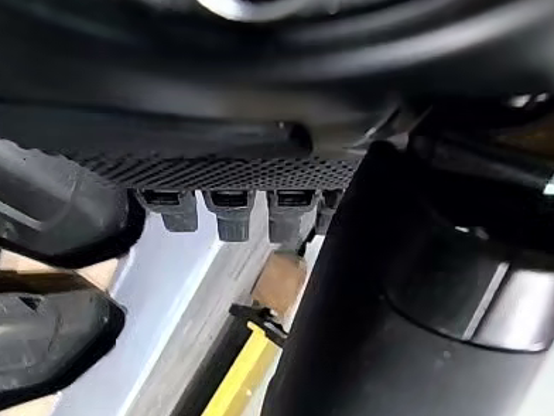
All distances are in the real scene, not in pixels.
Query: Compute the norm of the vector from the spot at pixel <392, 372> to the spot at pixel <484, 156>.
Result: Looks like 3.1 cm.
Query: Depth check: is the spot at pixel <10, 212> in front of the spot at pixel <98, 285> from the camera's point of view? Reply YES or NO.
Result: YES.
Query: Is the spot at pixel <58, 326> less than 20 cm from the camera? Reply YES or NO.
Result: NO.
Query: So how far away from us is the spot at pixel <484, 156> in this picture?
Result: 5.7 cm.
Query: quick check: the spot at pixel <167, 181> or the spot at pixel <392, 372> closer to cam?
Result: The closer one is the spot at pixel <392, 372>.
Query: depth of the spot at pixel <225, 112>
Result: I'd estimate 5.7 cm.
